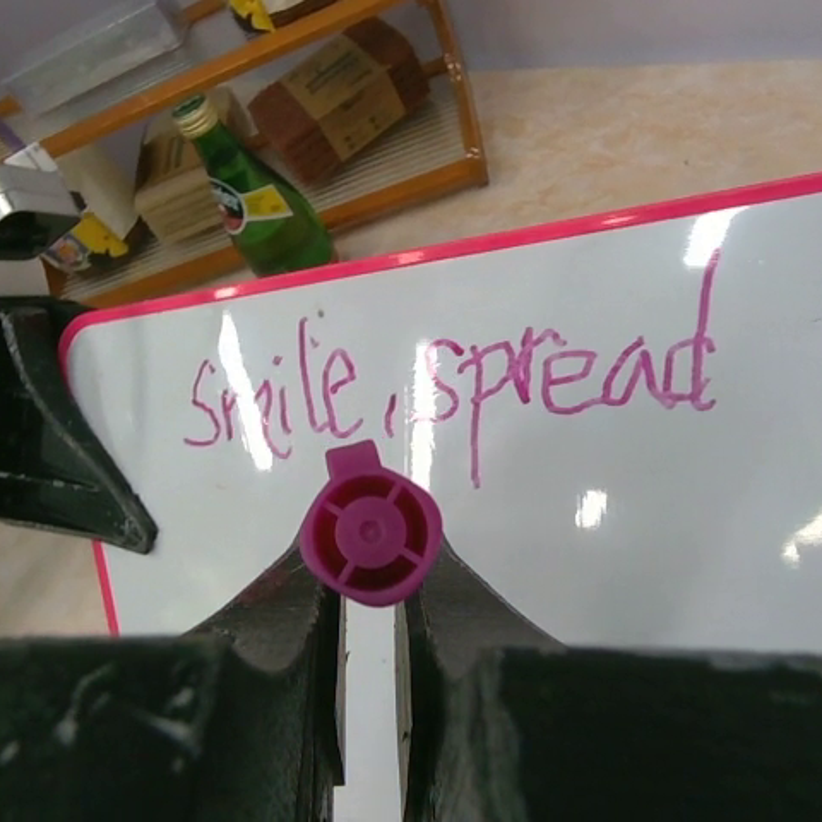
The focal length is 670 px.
the green Perrier bottle-the pink-capped marker closer to camera	pink-capped marker
the pink-capped marker grasp width (m)	0.017
